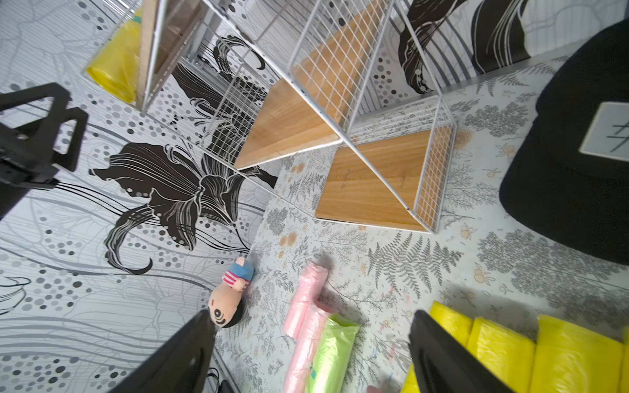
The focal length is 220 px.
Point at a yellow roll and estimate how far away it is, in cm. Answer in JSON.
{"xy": [501, 348], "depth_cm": 22.2}
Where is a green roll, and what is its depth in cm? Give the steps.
Position in the image: (333, 355)
Edges: (317, 352), (348, 361)
Size in the image = √((348 − 317)² + (361 − 352)²) = 32 px
Actual size ≈ 5.1 cm
Distance from the camera = focal length × actual size ÷ size in the image = 220 × 5.1 ÷ 32 = 35.1 cm
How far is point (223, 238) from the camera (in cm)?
78.0
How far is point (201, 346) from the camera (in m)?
0.085
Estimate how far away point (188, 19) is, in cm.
28.3
